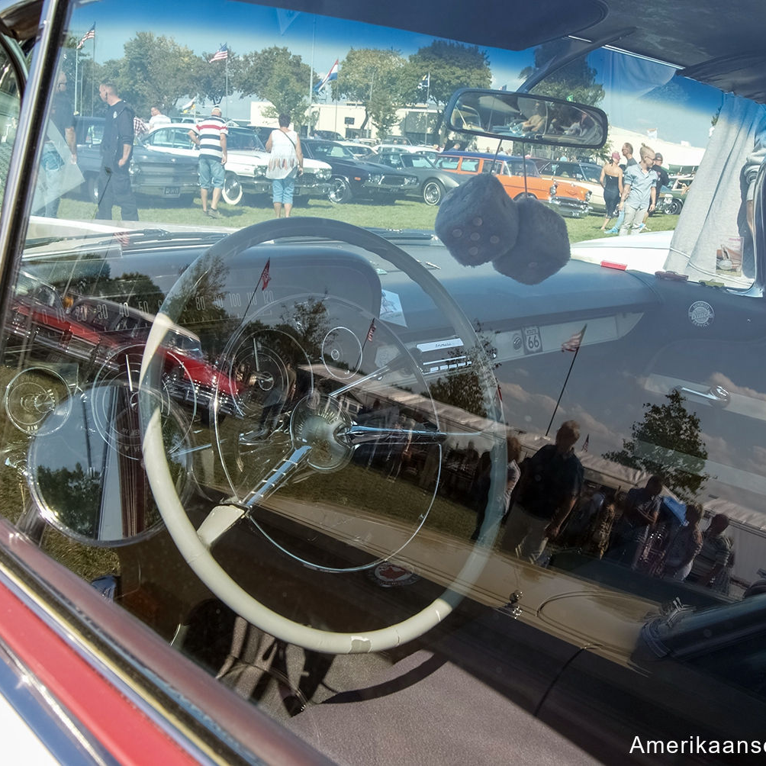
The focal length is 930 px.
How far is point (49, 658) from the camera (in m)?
0.72
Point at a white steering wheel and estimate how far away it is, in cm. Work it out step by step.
Pixel: (236, 510)
Opposite edges: (278, 221), (339, 651)
Span in pixels = √((339 − 278)² + (651 − 221)²) = 434 px
True span ≈ 43.6 cm
Distance = focal length × true span / span in pixels = 930 × 43.6 / 434 = 93.4 cm
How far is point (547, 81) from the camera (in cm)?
102.9
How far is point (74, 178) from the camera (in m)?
0.99
